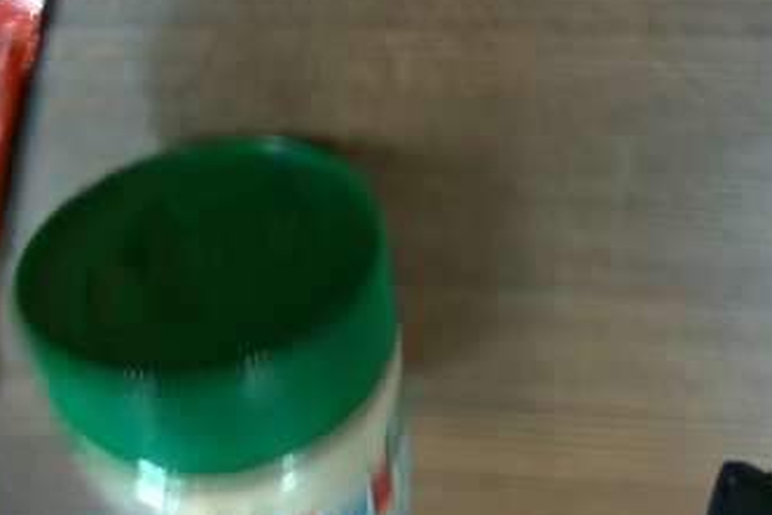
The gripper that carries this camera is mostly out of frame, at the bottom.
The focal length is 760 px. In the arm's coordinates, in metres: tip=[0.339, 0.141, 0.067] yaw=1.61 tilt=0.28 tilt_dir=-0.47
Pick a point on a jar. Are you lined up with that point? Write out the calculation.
Jar: pixel (204, 300)
Spot straight below the gripper: (370, 309)
Error right in the image ≈ -0.027 m
Error up in the image ≈ 0.000 m
Image right, in the arm's axes = (cos(yaw), sin(yaw)) = (cos(1.61), sin(1.61)) = (-0.039, 0.999)
Image up, in the arm's axes = (-sin(yaw), cos(yaw)) = (-0.999, -0.039)
Move = error right × image right + error up × image up = -0.027 × (-0.039, 0.999) + 0.000 × (-0.999, -0.039) = (0.001, -0.027) m
New position = tip + move = (0.339, 0.141) + (0.001, -0.027) = (0.340, 0.114) m
Length of the move = √(0.001² + (-0.027)²) = 0.027 m
Lined up (within 0.02 m)? 0.027 ≥ 0.02, so no
